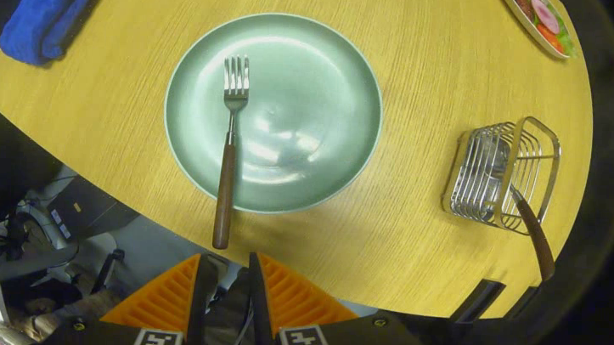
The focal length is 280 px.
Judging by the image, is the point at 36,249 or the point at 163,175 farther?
the point at 36,249

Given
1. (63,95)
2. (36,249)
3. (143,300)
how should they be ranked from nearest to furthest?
(143,300) → (63,95) → (36,249)

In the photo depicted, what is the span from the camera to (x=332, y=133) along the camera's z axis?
27.6cm

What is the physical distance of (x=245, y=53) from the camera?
0.27 metres

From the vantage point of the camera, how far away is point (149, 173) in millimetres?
273

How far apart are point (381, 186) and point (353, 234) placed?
0.202ft

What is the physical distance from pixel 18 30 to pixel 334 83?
1.493ft

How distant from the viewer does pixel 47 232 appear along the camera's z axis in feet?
3.21

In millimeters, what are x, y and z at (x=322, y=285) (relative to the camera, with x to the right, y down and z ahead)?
(25, 140, 285)

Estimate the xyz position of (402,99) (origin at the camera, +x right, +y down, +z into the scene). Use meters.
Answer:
(0.108, -0.085, 0.283)

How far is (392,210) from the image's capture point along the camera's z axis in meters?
0.28

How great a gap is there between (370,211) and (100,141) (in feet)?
1.07

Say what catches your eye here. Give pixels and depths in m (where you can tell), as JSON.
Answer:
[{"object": "wire cutlery holder", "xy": [499, 172]}, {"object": "table", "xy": [147, 87], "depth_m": 0.269}, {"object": "fork", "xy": [229, 146], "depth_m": 0.246}, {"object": "blue cloth", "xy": [53, 12], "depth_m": 0.189}, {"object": "plate", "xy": [342, 87], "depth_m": 0.274}]

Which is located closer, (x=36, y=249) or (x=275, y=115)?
(x=275, y=115)

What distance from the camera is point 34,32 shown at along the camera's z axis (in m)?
0.18

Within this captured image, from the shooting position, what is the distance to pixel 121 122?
0.879 feet

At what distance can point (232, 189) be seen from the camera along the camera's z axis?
23.9cm

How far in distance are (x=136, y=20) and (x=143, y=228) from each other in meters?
1.08
